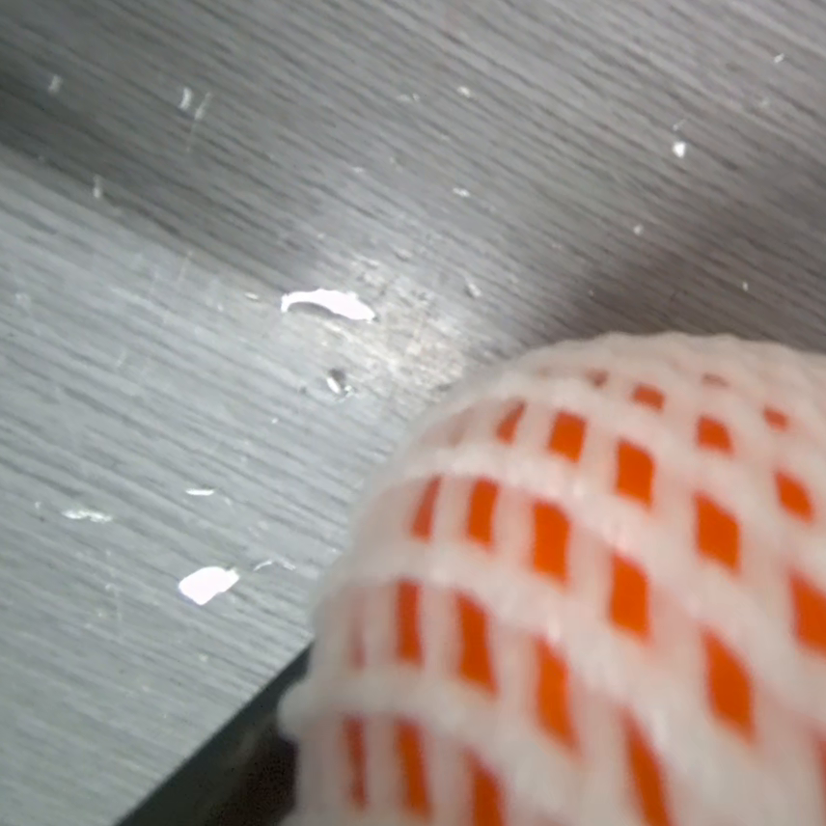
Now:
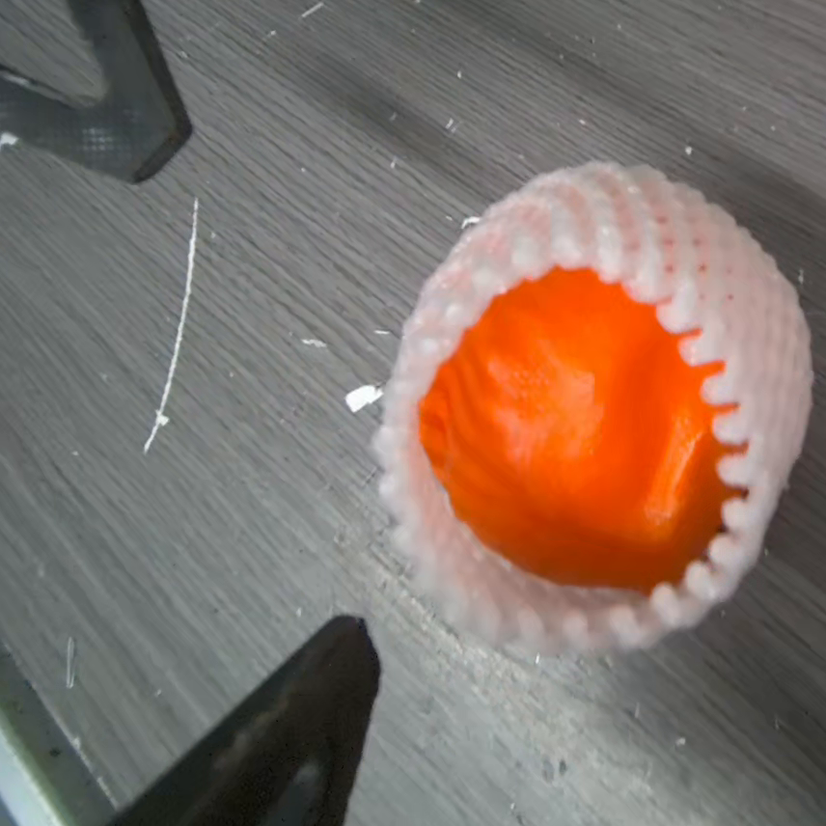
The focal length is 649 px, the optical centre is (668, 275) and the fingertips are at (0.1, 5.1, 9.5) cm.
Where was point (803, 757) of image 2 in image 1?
out of view
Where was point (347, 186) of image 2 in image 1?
[20, 240]
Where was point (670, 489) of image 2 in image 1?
out of view
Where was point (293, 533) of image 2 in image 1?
[176, 751]
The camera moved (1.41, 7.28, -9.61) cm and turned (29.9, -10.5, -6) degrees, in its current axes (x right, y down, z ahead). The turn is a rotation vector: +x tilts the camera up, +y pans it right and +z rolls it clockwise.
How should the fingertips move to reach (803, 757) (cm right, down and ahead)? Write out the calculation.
In image 1: out of view, so can't triangulate
Depth by eye ≈ 14.9 cm
Right of the camera ≈ 3.1 cm
Down from the camera ≈ 10.3 cm
From the fingertips = (right, down, depth) − fingertips = (3.1, 10.3, 14.9) − (0.1, 5.1, 9.5) = (3.0, 5.2, 5.4) cm
Would closing now pinch that exact spot? no
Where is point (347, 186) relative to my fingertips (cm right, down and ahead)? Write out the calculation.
In image 1: (20, 240)
Lens distortion: small
Corrected for the turn = (20, 240) rotated by (-29.9, 10.5, 6) degrees = (173, 519)
Parallax in y = 519 − 186 = 333 px
Pixels from centre = 519 − 275 = 244 px
Depth = (focal length × move down − pixels from centre × move ahead) ÷ parallax = (649 × 7.28 − 244 × (-9.61)) ÷ 333 = (4724.72 − (-2344.84)) ÷ 333 = 7069.56 ÷ 333 = 21.2 cm
Right of the camera ≈ -10.4 cm
Down from the camera ≈ -2.7 cm
From the fingertips = (right, down, depth) − fingertips = (-10.4, -2.7, 21.2) − (0.1, 5.1, 9.5) = (-10.5, -7.8, 11.7) cm
Would closing now pinch that exact spot? no
